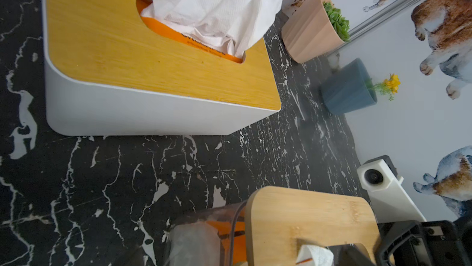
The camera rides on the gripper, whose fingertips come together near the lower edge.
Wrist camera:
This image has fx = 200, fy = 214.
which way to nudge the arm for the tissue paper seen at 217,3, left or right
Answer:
left
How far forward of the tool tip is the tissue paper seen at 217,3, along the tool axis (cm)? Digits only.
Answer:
14.2
